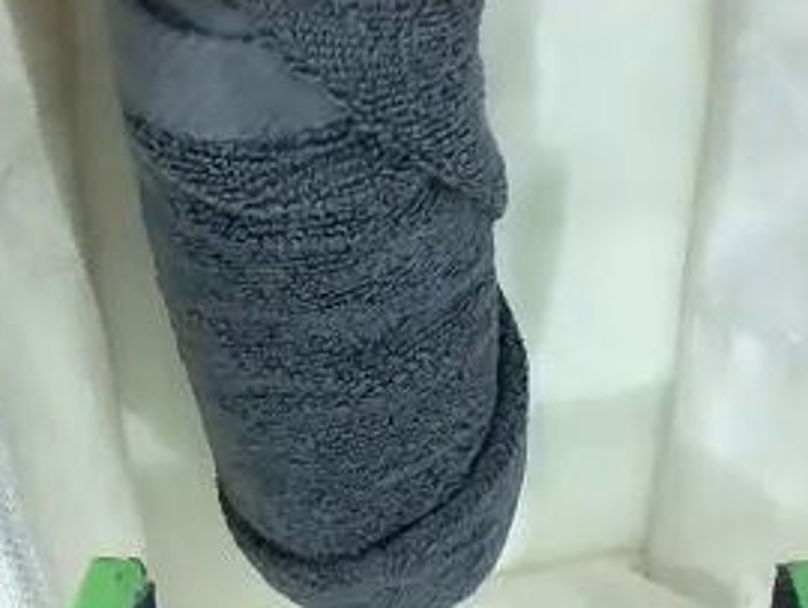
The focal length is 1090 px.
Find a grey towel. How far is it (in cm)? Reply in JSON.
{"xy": [297, 16], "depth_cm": 16.6}
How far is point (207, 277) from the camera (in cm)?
20.6
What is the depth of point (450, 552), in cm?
26.4
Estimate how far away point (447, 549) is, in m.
0.263
